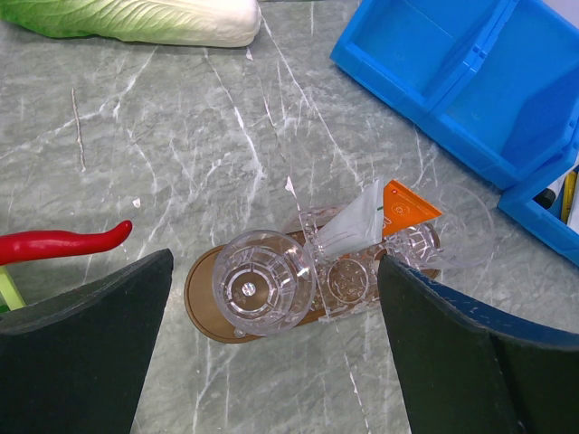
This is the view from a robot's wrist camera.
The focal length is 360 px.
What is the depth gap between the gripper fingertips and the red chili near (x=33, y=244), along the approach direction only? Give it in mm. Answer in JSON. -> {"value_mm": 58}
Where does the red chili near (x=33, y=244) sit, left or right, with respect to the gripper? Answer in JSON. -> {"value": "left"}
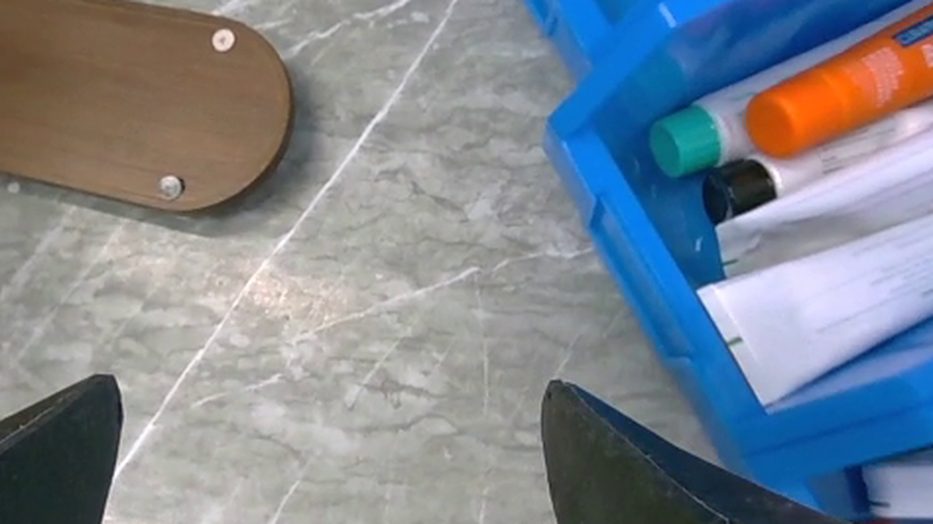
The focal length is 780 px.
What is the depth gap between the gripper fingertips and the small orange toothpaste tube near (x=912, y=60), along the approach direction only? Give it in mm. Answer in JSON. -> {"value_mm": 193}
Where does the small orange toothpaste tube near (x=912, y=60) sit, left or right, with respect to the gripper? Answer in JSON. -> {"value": "right"}
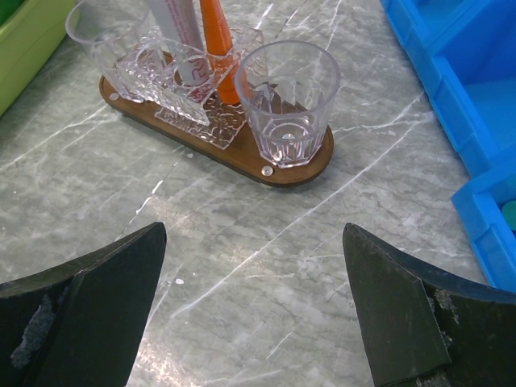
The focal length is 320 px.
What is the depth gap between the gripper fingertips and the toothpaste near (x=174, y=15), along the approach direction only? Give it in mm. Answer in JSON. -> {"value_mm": 211}
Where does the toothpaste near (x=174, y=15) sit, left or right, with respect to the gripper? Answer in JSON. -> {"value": "left"}
